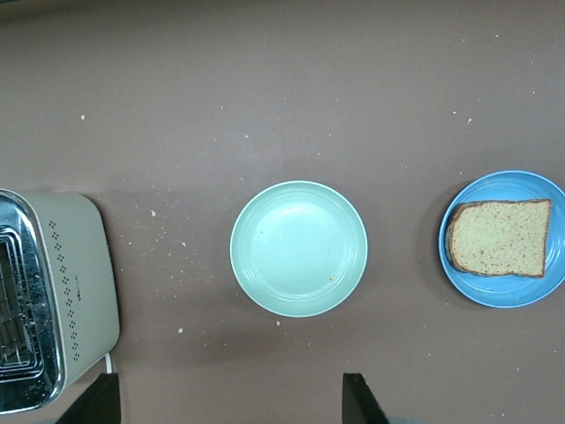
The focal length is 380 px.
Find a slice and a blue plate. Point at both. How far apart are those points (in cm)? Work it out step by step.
Slice: at (494, 238), depth: about 53.4 cm
Blue plate: at (501, 291), depth: about 55.6 cm
Offset across the image: about 8.3 cm
Depth offset = 55.6 - 53.4 = 2.2 cm
Distance = sqrt(offset across the image^2 + depth offset^2) = sqrt(8.3^2 + 2.2^2) = 8.6 cm
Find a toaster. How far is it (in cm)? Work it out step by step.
Position in the image: (31, 249)
Edge pixels: (30, 192), (30, 408)
Span in pixels = 408 - 192 = 216 px
Physical span: about 24.0 cm
Depth = focal length * physical span / span in pixels = 380 * 24.0 / 216 = 42.2 cm
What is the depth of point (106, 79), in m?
0.56
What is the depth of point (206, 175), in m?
0.57
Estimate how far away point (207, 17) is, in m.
0.55
